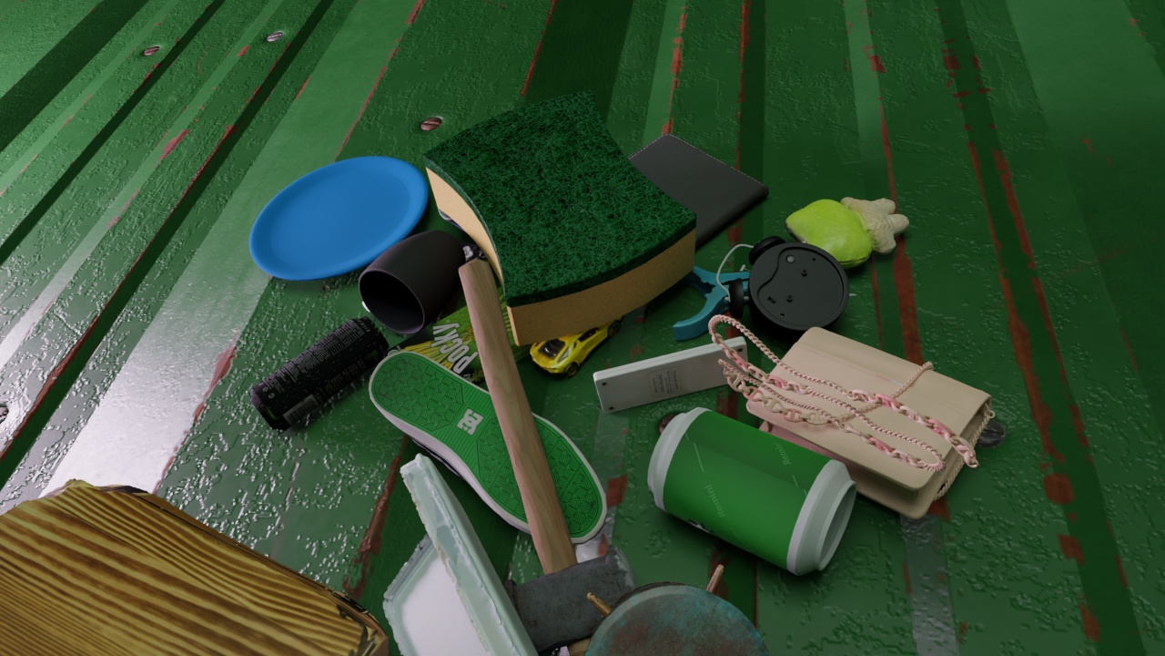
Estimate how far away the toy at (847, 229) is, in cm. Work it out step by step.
Edge pixels: (785, 225), (909, 225)
True size ≈ 12.3 cm
Size in pixels = 909 - 785 = 124 px
Focal length ≈ 840 px
Distance = focal length * true size / size in pixels = 840 * 12.3 / 124 = 83.3 cm
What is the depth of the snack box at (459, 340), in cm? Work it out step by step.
Edge pixels: (393, 347), (527, 349)
True size ≈ 13.4 cm
Size in pixels = sqrt((527 - 393)^2 + (349 - 347)^2) = 134 px
Distance = focal length * true size / size in pixels = 840 * 13.4 / 134 = 84.0 cm
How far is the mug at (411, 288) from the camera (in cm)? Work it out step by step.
Edge pixels: (374, 318), (460, 240)
True size ≈ 12.3 cm
Size in pixels = sqrt((460 - 374)^2 + (318 - 240)^2) = 116 px
Distance = focal length * true size / size in pixels = 840 * 12.3 / 116 = 89.1 cm
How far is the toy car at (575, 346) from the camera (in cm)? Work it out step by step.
Edge pixels: (529, 352), (619, 327)
True size ≈ 9.1 cm
Size in pixels = sqrt((619 - 529)^2 + (352 - 327)^2) = 93 px
Distance = focal length * true size / size in pixels = 840 * 9.1 / 93 = 82.2 cm
